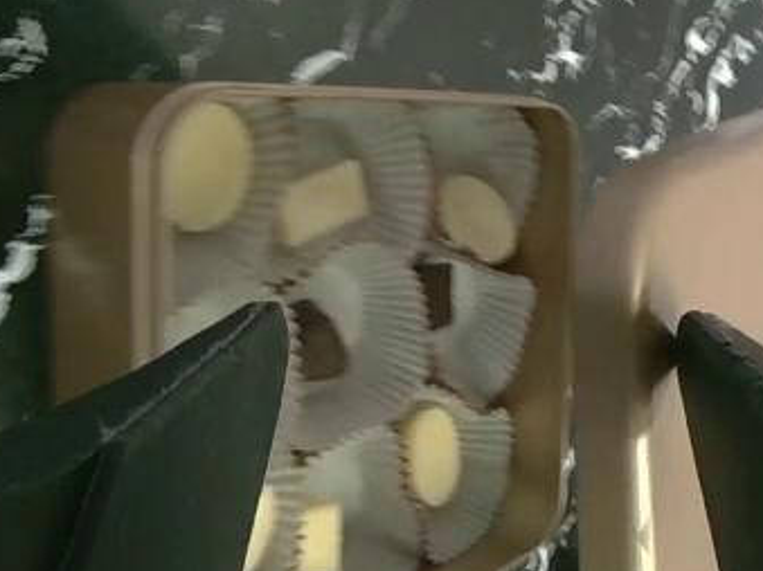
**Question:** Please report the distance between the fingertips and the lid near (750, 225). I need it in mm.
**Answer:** It's 70 millimeters.

